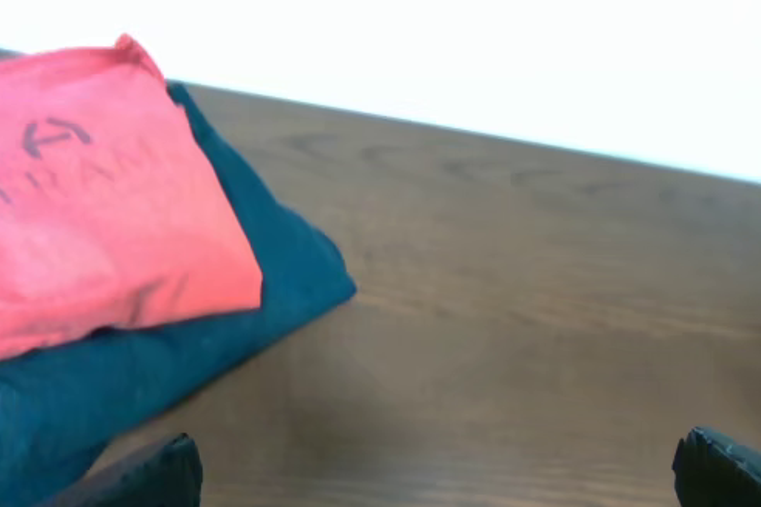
In the photo, the fabric at [36, 408] is found to the left of the gripper.
The side of the gripper that the red cloth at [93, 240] is on is the left.
The range from the camera to the red cloth is 0.293 metres.
Only counting the approach direction, the fabric at [36, 408] is forward of the fingertip plane by 0.144 metres.
